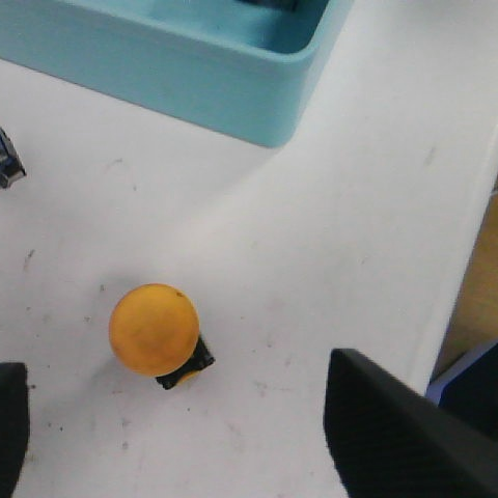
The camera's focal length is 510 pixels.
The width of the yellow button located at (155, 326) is 3.9 centimetres.
